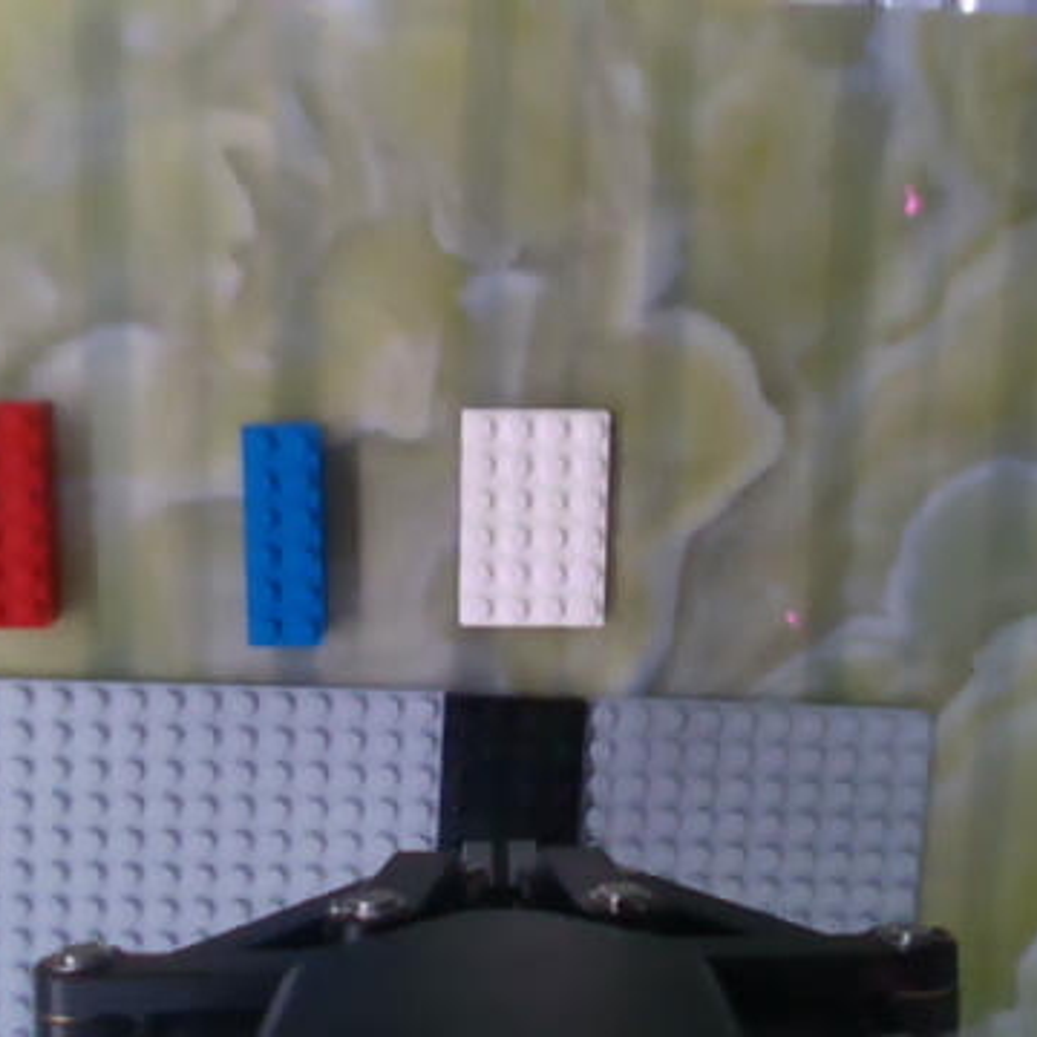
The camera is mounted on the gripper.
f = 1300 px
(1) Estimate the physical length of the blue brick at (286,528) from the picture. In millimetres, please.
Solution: Approximately 44 millimetres.
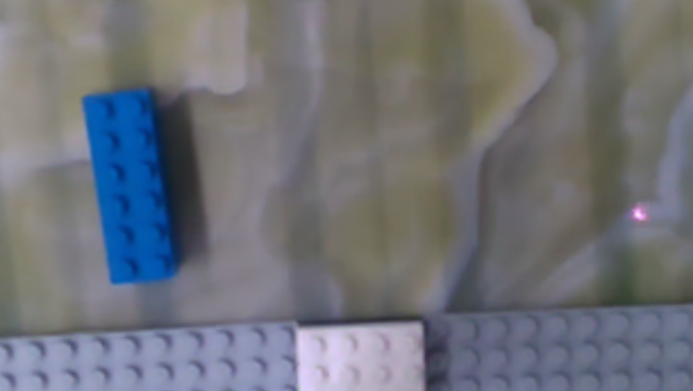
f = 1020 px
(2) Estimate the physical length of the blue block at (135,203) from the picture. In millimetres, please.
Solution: Approximately 47 millimetres.
